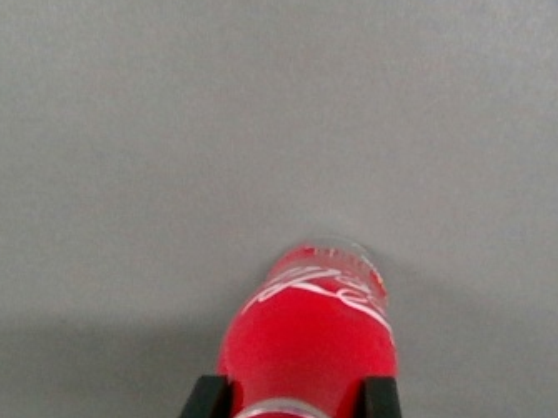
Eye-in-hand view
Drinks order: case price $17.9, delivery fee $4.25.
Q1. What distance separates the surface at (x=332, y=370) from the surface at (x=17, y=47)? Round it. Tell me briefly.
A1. Just about 23 centimeters.

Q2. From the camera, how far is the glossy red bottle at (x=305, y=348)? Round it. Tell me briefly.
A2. 15 centimeters.

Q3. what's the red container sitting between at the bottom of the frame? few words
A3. two black gripper fingers

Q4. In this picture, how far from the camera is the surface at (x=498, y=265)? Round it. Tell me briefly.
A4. Roughly 29 centimeters from the viewpoint.

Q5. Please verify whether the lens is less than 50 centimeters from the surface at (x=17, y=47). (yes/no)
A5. yes

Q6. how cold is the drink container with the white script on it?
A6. Can't tell its temperature from a photo.

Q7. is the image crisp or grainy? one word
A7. Grainy

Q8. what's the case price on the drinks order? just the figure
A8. $17.9

